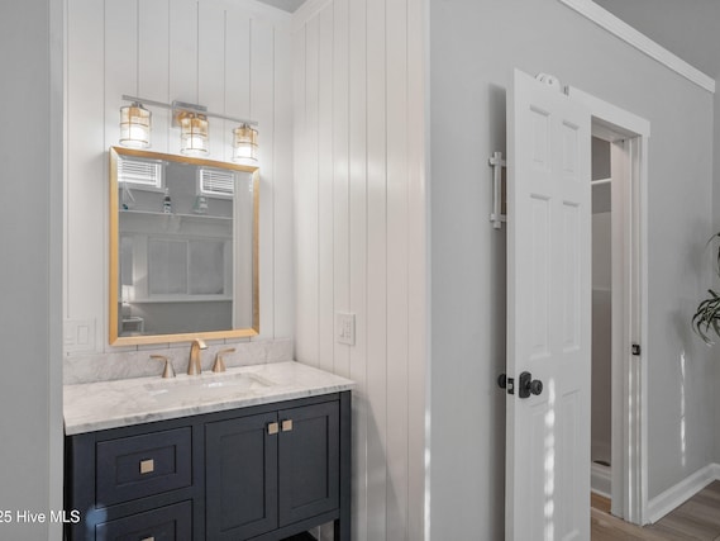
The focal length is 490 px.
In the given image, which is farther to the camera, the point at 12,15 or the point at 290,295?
the point at 290,295

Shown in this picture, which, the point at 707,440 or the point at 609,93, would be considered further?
the point at 707,440

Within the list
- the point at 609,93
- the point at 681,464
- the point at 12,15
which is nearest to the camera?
the point at 12,15

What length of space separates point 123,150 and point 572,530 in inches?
95.8

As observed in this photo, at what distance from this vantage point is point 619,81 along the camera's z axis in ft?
8.04

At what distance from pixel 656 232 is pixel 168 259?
2.55 meters

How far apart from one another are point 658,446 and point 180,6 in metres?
3.29

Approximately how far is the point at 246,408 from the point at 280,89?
1.55 metres

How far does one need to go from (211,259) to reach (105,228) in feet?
1.46

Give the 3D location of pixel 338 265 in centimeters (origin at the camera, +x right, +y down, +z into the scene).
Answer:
(-9, -2, 210)

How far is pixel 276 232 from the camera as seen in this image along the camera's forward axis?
2.41m

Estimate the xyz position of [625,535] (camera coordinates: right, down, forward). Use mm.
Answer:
(1327, 1320, 2405)

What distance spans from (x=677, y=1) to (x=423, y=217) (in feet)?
10.2

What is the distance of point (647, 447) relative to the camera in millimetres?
2547

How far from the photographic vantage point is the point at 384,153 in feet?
5.99

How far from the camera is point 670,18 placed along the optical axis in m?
3.37

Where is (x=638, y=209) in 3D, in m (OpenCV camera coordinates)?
(1.47, -0.32, 2.53)

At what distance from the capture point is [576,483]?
2021 mm

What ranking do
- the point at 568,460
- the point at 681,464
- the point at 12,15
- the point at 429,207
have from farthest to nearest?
the point at 681,464 > the point at 568,460 > the point at 429,207 > the point at 12,15

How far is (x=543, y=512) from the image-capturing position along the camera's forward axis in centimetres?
186

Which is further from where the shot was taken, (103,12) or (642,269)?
(642,269)

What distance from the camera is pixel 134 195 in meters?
2.06

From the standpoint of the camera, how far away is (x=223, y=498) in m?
1.64
